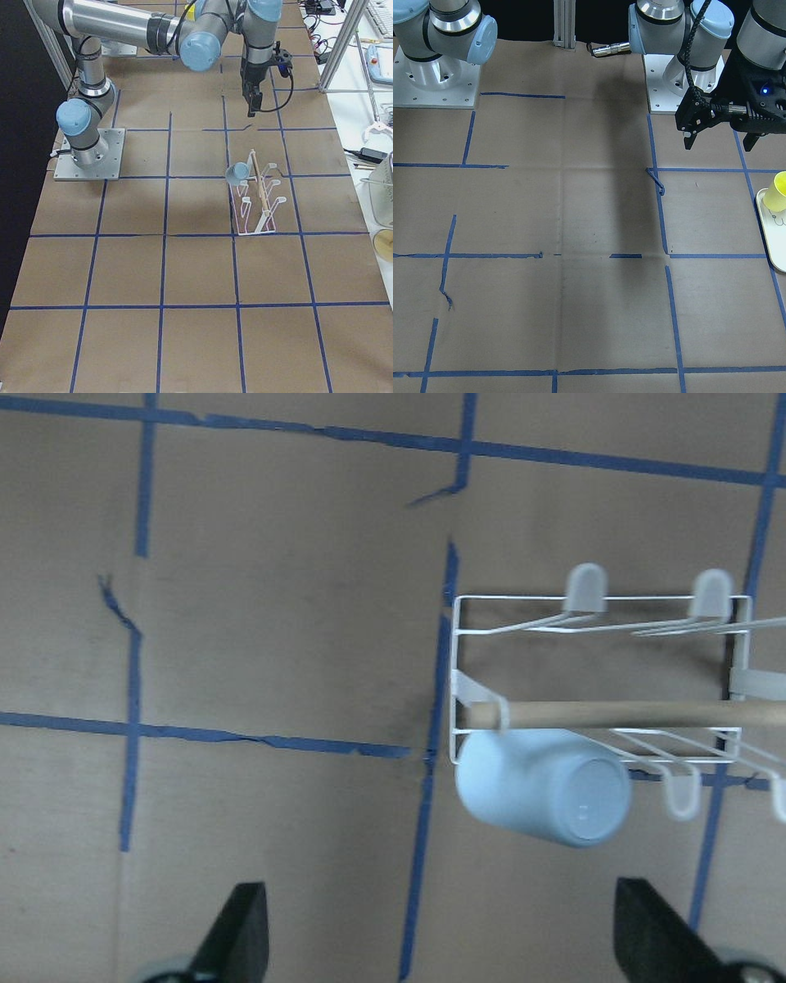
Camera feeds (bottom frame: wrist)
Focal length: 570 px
1. Work out how far the spot at pixel (172, 416) is from the camera's viewpoint. Answer in inches. No need to be exact. Say it as you would aloud.
Seventeen inches
2. Report the depth value at the wooden rod near (615, 716). Answer in inches. No need to be exact. Say it as you would aloud.
Eleven inches
3. What is the depth value of the white rack near (589, 585) in inches? No need to be exact. Say it as you would aloud.
Eleven inches
4. What's the range from the camera to the spot at pixel (132, 562) in inches? No need to be exact. Say it as you would aloud.
Seventeen inches
5. How far does the camera sit from the spot at pixel (691, 538) in inches? No need to be exact. Say it as you would aloud.
Seventeen inches
6. Taking depth into account, what's the distance between the wooden rod near (615, 716) and the white rack near (589, 585) in inches? No need to be exact. Say it as you would aloud.
Three inches
7. Looking at this photo, what's the depth of the spot at pixel (745, 576) in inches? No need to be exact. Say it as you would aloud.
Seventeen inches
8. Let me know the depth of the spot at pixel (373, 444). Answer in inches. No need to be exact. Say it as you would aloud.
Seventeen inches
